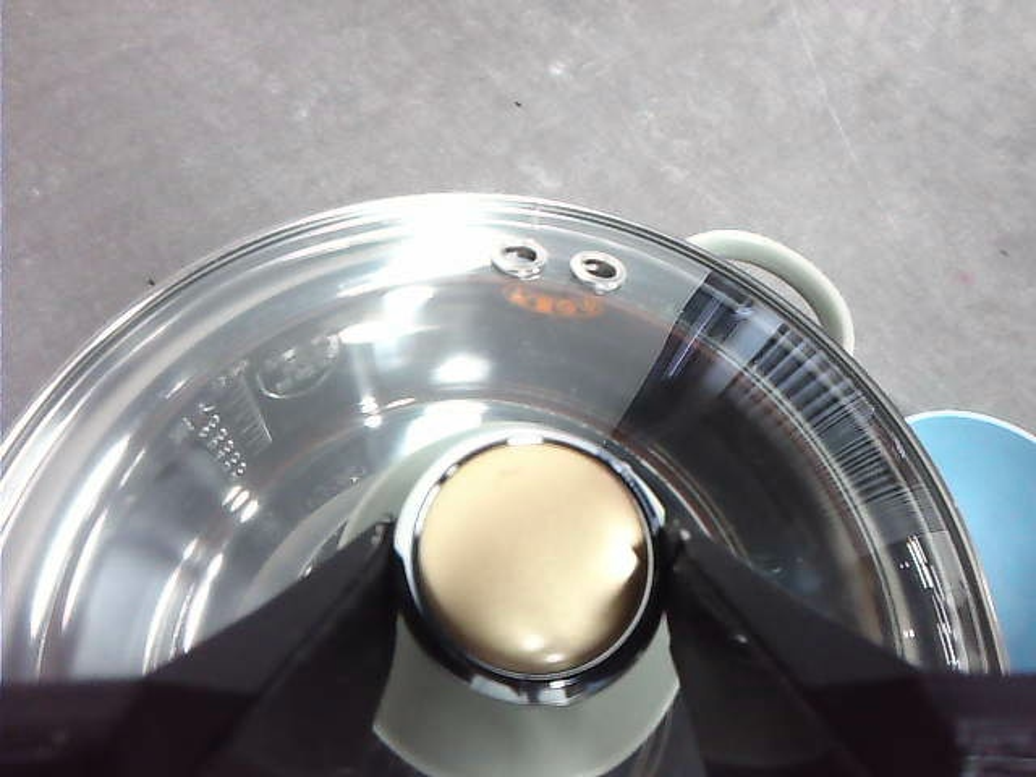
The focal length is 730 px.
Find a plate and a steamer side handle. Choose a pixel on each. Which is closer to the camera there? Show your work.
Plate: at (991, 488), depth ≈ 31.7 cm
Steamer side handle: at (793, 275), depth ≈ 25.2 cm
Depths: 25.2 < 31.7
Closer to the camera: steamer side handle
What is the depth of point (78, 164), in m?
0.384
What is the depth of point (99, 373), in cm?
18.8
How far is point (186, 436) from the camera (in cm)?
20.4
